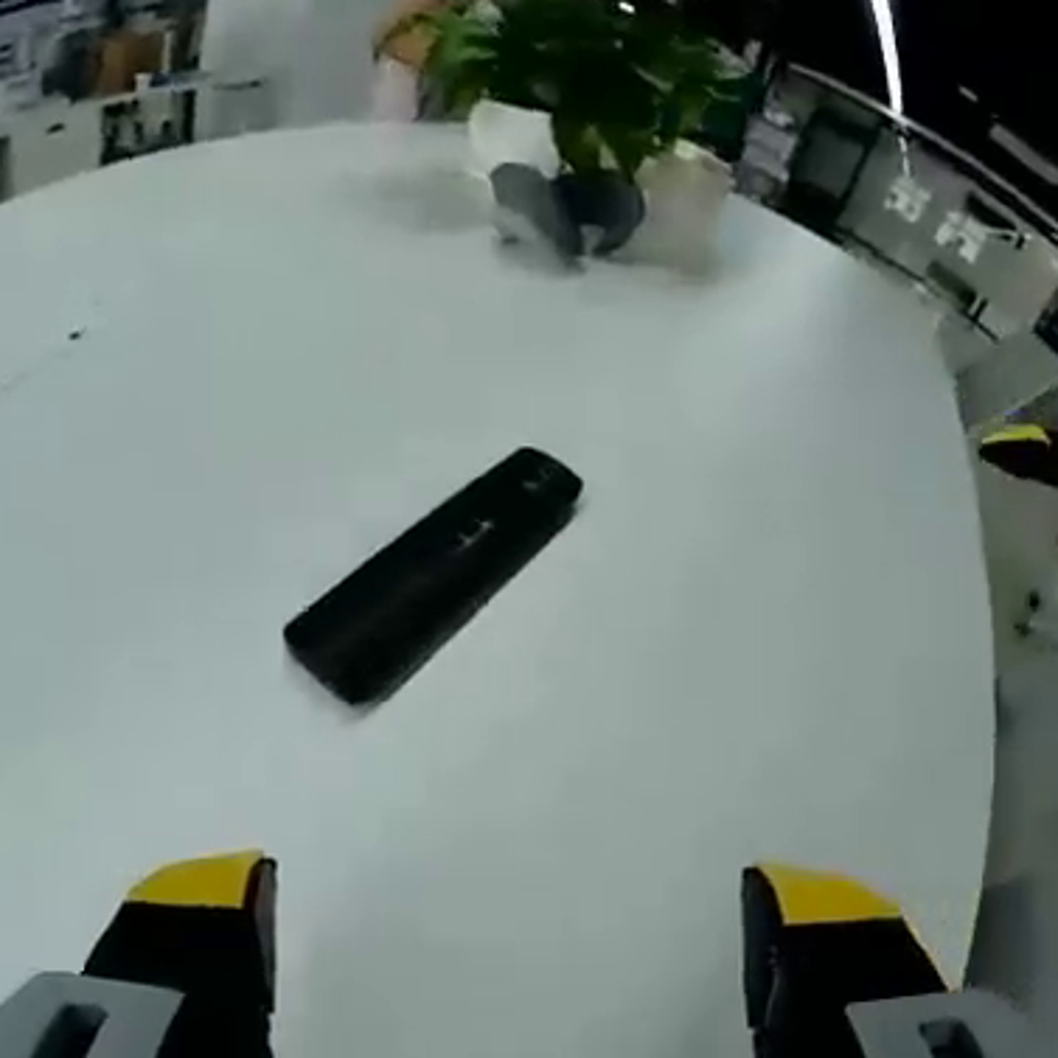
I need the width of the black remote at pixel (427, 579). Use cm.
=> 4.0 centimetres
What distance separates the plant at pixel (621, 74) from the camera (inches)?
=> 16.0 inches
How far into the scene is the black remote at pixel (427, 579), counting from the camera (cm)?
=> 21.6 centimetres
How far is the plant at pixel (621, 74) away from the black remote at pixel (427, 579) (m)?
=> 0.523 metres
